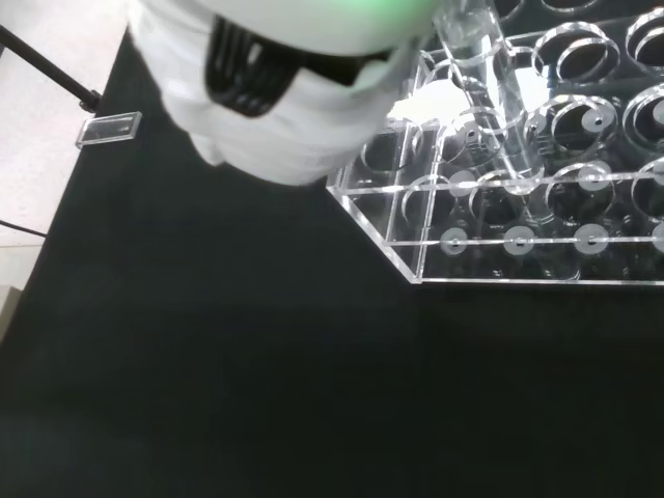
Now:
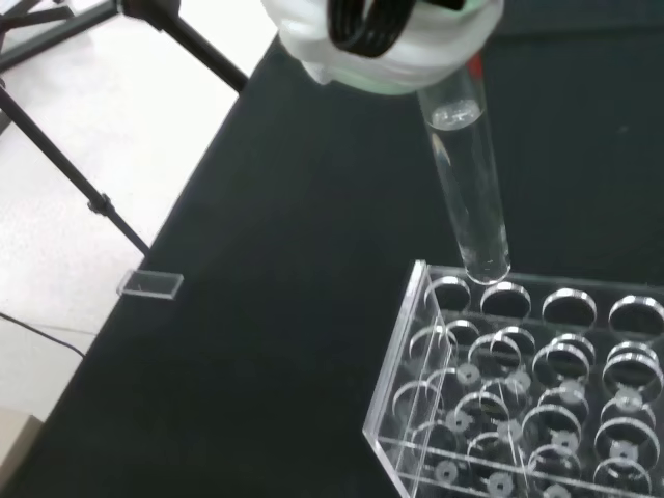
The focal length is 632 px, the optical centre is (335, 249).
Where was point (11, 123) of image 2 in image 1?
[4, 55]
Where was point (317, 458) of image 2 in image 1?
[310, 259]
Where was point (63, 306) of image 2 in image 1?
hidden
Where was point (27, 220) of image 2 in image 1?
[42, 148]
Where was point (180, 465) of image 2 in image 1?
[167, 300]
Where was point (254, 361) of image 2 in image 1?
[229, 178]
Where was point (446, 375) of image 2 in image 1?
[443, 135]
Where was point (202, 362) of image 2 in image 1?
[174, 193]
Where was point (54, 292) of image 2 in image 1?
hidden
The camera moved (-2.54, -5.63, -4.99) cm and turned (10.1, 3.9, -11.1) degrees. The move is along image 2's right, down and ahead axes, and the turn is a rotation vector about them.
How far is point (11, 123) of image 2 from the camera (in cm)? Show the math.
Same point in image 1: (4, 55)
Lens distortion: small
With the camera's turn undone = (4, 55) rotated by (-10.1, -3.9, 11.1) degrees = (-2, 104)
Disparity in y = 104 - 123 = -19 px
Pixels from centre = 104 - 249 = -145 px
Depth = (focal length * move down - pixels from centre * move ahead) / disparity = (632 * (-5.63) - (-145) * (-4.99)) / (-19) = (-3558.16 - 723.55) / (-19) = -4281.71 / (-19) = 225.4 cm
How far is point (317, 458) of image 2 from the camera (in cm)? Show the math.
Same point in image 1: (310, 259)
Lens distortion: small
With the camera's turn undone = (310, 259) rotated by (-10.1, -3.9, 11.1) degrees = (254, 362)
Disparity in y = 362 - 458 = -96 px
Pixels from centre = 362 - 249 = 113 px
Depth = (focal length * move down - pixels from centre * move ahead) / disparity = (632 * (-5.63) - 113 * (-4.99)) / (-96) = (-3558.16 - (-563.87)) / (-96) = -2994.29 / (-96) = 31.2 cm
